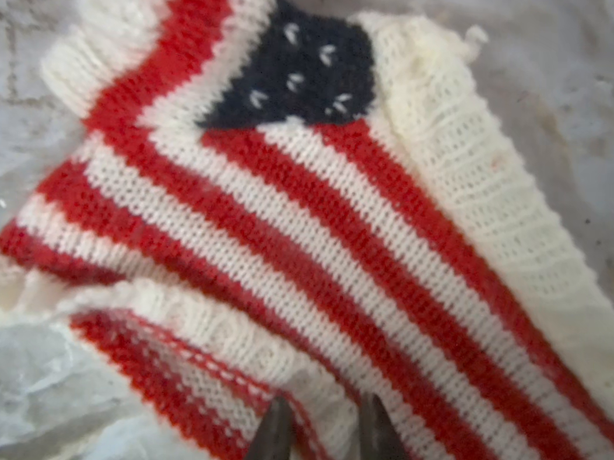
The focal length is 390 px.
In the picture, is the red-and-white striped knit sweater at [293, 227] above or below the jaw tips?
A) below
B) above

B

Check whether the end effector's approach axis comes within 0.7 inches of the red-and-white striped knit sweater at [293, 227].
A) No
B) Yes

A

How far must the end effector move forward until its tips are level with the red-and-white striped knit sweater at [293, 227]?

0.6 inches.

